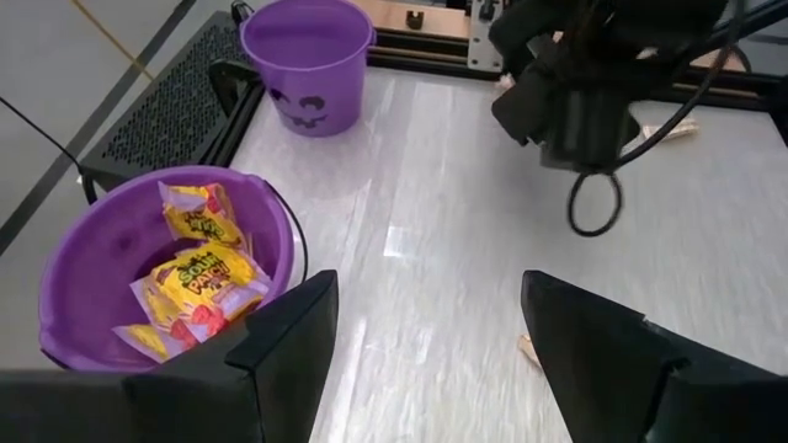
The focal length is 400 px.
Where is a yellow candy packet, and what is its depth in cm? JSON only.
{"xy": [198, 207], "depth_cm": 31.6}
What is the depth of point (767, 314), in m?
0.405
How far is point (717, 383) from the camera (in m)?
0.051
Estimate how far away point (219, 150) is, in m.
0.491
